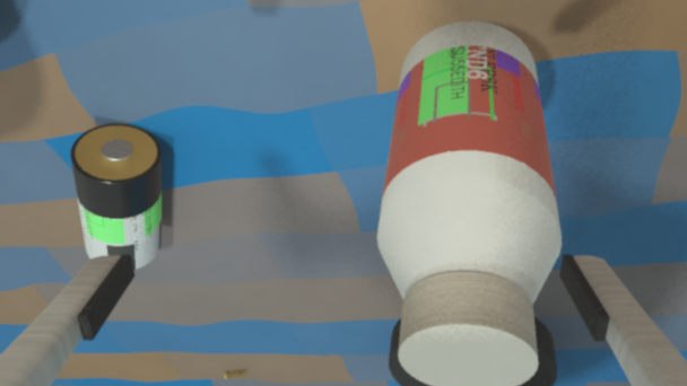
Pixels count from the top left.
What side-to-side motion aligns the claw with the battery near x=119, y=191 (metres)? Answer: 0.091 metres to the left
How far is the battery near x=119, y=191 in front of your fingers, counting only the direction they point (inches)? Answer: ~3.9 inches
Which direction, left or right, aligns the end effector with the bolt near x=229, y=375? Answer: left
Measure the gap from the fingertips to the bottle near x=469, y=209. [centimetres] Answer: ~3.3 centimetres
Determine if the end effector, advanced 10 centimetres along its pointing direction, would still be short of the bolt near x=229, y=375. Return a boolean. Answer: true
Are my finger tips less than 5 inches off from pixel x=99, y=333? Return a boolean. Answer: false
